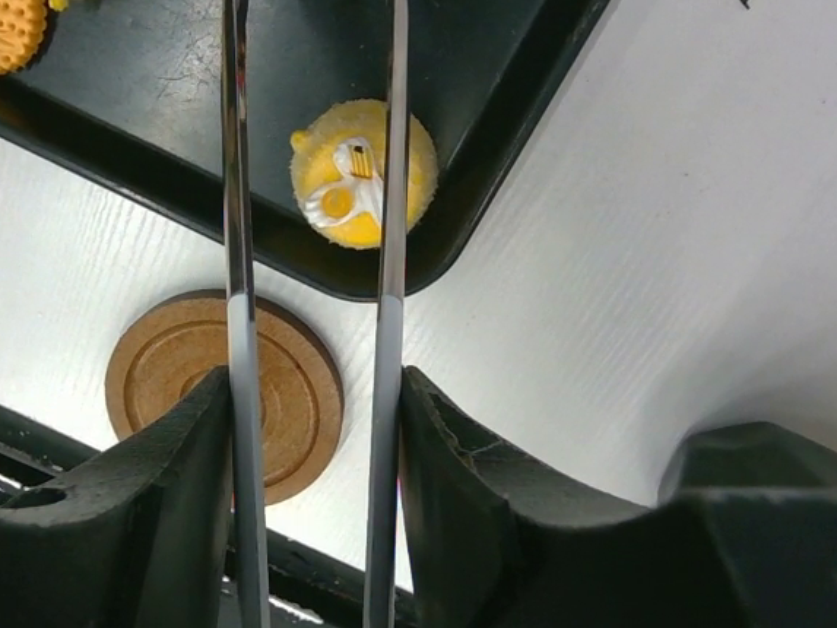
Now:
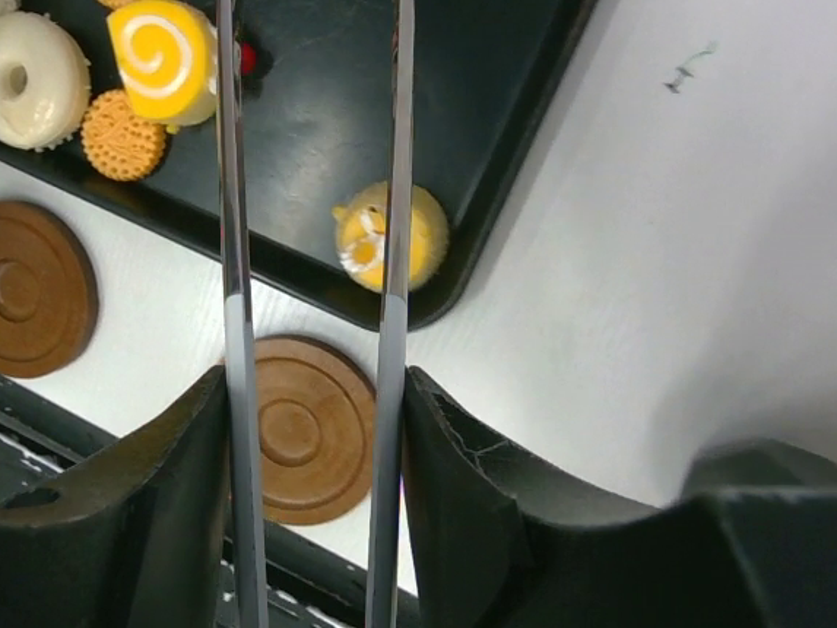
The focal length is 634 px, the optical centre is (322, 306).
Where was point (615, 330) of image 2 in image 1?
[623, 299]
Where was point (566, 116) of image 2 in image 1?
[604, 28]
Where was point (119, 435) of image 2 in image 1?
[2, 404]
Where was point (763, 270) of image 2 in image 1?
[800, 238]
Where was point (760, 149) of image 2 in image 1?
[830, 91]
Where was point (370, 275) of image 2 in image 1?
[344, 230]
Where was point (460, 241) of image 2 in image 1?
[455, 186]
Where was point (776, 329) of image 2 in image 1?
[799, 304]
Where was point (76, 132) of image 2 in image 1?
out of view
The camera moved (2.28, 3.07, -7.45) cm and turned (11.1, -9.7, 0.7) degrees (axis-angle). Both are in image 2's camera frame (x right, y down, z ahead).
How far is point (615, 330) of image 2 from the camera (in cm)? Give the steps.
Match in image 1: (623, 299)
Lens distortion: small
Without the rotation = (623, 299) rotated by (-11.1, 9.7, -0.7) degrees = (775, 424)
Shift in x = 775 − 615 = 160 px
Pixels from centre = 775 − 322 = 453 px
Depth = (focal length × move right − pixels from centre × move ahead) ÷ shift = (634 × 2.28 − 453 × (-7.45)) ÷ 160 = (1445.52 − (-3374.85)) ÷ 160 = 4820.37 ÷ 160 = 30.1 cm
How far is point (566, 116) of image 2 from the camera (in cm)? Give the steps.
Match in image 1: (604, 28)
Lens distortion: small
Without the rotation = (604, 28) rotated by (-11.1, 9.7, -0.7) degrees = (717, 142)
Shift in x = 717 − 566 = 151 px
Pixels from centre = 717 − 322 = 395 px
Depth = (focal length × move right − pixels from centre × move ahead) ÷ shift = (634 × 2.28 − 395 × (-7.45)) ÷ 151 = (1445.52 − (-2942.75)) ÷ 151 = 4388.27 ÷ 151 = 29.1 cm
